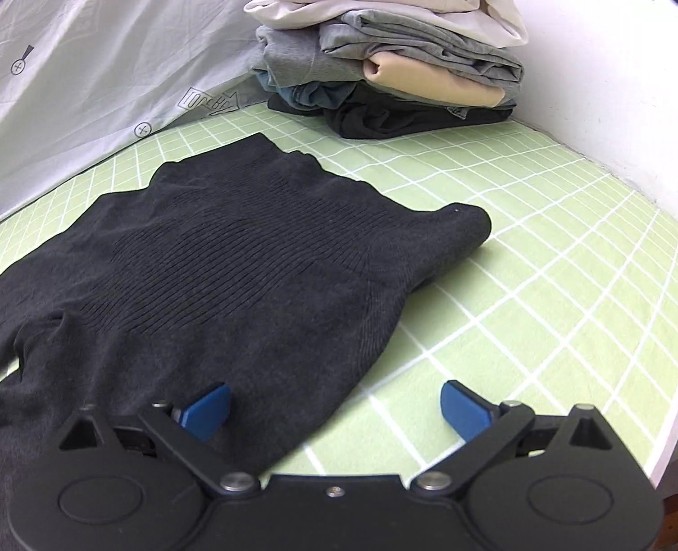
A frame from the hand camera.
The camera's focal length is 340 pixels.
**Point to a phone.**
I can't answer that: there isn't a phone in the photo.

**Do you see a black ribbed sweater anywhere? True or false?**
True.

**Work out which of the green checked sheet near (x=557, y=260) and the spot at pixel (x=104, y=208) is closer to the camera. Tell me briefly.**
It's the green checked sheet near (x=557, y=260).

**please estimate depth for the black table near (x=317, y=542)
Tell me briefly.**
I can't find the black table in this picture.

